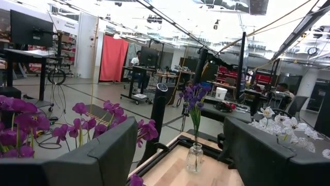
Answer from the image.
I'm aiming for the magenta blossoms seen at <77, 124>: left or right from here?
left
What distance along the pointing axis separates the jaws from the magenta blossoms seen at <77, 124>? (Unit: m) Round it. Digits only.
0.18
